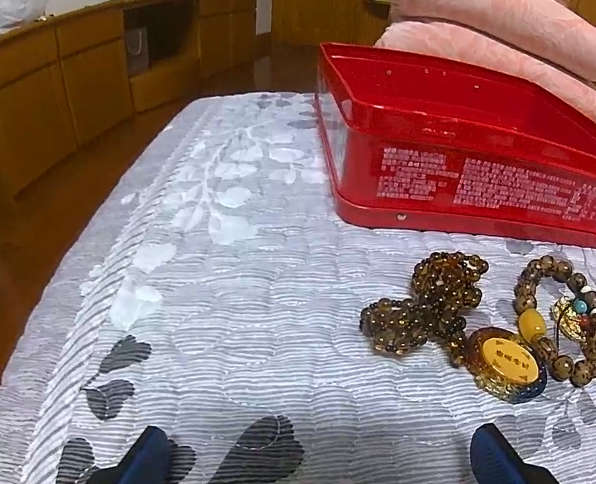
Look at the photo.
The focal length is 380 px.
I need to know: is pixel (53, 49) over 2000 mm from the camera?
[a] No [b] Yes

a

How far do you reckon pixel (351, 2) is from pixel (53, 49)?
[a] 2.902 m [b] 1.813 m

a

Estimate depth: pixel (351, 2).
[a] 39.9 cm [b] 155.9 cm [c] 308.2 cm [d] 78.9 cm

c

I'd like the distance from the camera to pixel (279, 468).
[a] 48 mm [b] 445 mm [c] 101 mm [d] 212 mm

c

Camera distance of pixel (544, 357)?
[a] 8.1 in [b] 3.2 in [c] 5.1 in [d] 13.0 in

c

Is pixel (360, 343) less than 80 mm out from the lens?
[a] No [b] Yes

a

